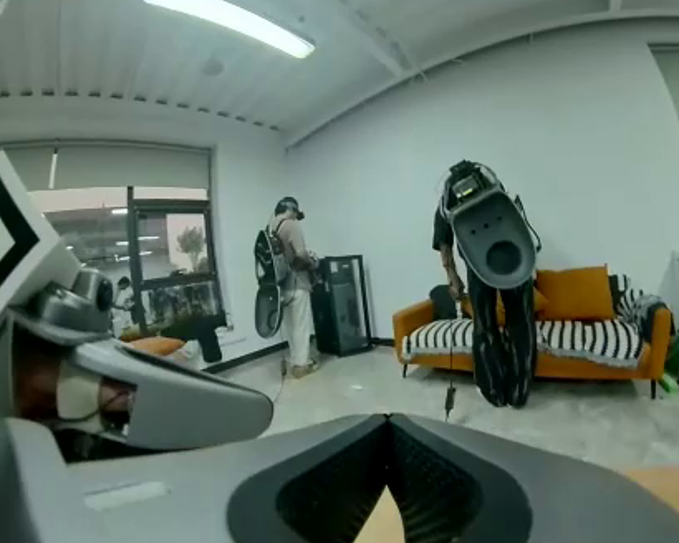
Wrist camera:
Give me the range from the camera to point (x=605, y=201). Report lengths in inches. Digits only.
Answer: 43.4
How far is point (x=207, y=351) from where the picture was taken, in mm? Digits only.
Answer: 2484
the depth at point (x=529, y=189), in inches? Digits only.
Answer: 58.8
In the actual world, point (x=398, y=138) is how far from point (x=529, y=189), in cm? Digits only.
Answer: 130.8
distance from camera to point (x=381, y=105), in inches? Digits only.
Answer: 92.0
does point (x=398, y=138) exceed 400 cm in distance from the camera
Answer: no
